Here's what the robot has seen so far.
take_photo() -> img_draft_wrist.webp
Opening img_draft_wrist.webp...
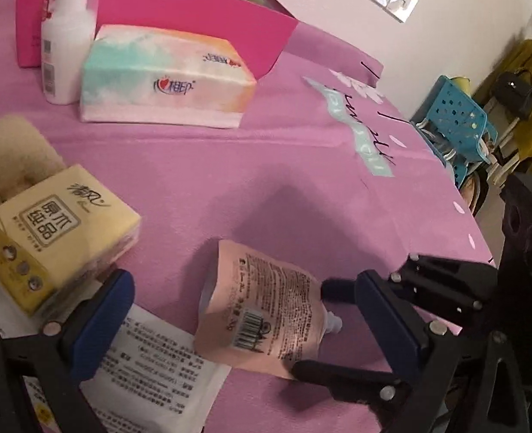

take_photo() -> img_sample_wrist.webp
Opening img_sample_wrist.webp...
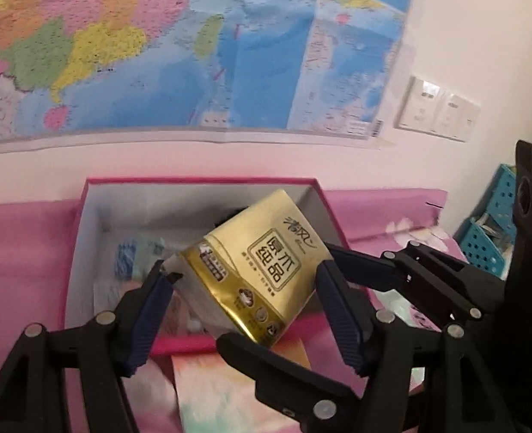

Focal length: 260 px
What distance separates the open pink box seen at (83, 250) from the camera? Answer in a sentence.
It's about 22.2 cm away.
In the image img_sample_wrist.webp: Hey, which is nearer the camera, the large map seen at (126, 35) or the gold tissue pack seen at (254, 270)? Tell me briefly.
Looks like the gold tissue pack.
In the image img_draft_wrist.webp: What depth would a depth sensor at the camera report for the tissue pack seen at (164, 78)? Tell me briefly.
Close to 14.7 cm.
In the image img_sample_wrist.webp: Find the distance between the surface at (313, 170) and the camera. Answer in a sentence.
I'd estimate 37.5 cm.
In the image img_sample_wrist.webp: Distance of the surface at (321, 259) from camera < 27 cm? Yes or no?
yes
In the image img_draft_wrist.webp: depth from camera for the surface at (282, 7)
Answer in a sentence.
I'd estimate 23.6 cm.
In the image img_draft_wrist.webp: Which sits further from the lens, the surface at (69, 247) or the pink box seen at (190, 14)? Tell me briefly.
The pink box seen at (190, 14), I'd say.
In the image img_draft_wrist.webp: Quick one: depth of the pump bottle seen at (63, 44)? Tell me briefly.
Estimated at 11.2 cm.
